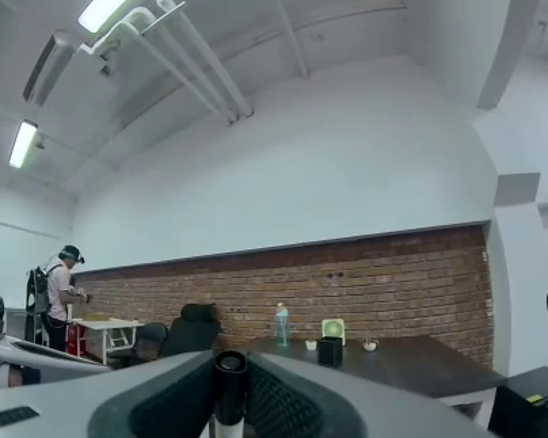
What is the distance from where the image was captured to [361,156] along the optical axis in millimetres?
1504

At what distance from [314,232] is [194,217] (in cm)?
112.0

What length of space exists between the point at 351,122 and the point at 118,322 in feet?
10.185

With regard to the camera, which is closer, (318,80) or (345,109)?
(345,109)

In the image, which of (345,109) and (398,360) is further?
(345,109)

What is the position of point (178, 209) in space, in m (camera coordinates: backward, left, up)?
(-1.986, 0.980, 0.121)

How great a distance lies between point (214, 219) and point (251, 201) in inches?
14.67

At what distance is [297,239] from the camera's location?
146.0cm

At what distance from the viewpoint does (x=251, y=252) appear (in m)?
1.694

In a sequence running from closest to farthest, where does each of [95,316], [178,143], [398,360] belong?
1. [398,360]
2. [95,316]
3. [178,143]

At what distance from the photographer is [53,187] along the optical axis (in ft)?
9.919

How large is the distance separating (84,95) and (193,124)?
57.32 inches

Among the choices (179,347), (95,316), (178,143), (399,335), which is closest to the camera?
(399,335)

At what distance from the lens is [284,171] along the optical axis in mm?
1685

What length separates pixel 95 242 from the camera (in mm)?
2538

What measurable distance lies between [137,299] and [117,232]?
3.344 feet

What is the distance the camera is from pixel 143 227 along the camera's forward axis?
213.2cm

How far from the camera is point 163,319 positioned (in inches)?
69.80

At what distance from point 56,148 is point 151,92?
212.9cm

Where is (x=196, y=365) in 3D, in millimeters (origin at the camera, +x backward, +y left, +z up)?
(-77, 35, -69)

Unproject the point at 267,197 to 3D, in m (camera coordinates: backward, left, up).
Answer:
(-1.657, 0.047, 0.174)

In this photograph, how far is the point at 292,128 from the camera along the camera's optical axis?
1.811 meters

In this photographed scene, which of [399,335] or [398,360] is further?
[399,335]
